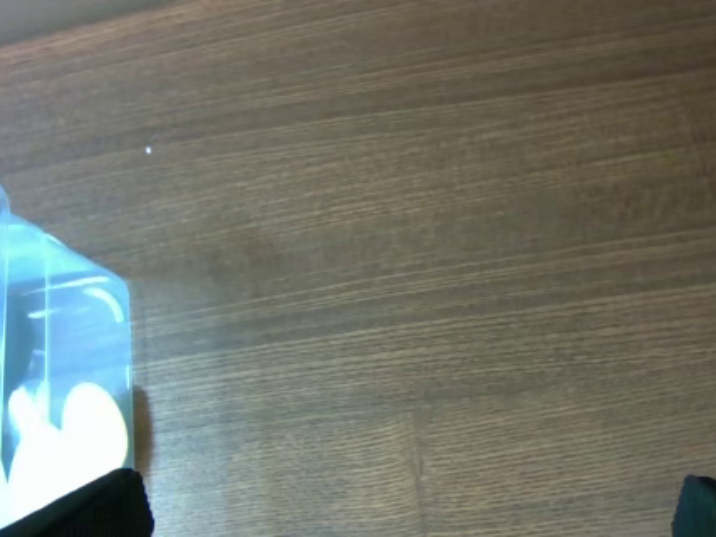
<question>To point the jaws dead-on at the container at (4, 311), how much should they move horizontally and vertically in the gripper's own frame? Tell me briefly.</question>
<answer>Shift 22.3 centimeters to the left and 5.6 centimeters down.</answer>
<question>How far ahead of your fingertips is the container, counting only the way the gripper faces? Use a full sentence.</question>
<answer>Ignoring sideways offset, the container is ahead of the fingertips along the tool axis by 19.1 centimeters.</answer>
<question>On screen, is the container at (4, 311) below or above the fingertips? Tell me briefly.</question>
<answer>The container at (4, 311) appears above the fingertips in the shot.</answer>
